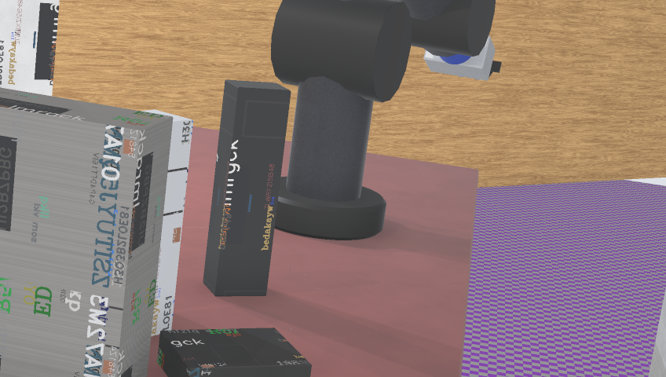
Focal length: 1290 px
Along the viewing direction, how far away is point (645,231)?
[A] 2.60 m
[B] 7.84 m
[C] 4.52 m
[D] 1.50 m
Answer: C
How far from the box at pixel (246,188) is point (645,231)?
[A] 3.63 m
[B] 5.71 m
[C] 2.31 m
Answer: A
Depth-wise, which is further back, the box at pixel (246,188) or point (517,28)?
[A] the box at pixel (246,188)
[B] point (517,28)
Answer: B
